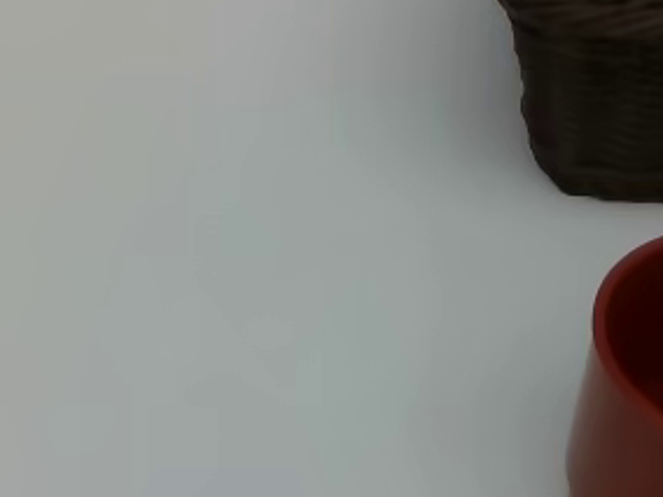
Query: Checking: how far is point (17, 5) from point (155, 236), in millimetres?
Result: About 145 mm
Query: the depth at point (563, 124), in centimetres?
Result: About 49.8 cm
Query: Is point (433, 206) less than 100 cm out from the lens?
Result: Yes
